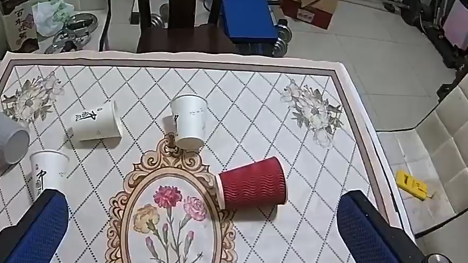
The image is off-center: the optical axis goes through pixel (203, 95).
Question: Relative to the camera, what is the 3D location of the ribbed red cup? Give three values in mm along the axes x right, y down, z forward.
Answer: (78, 134, 502)

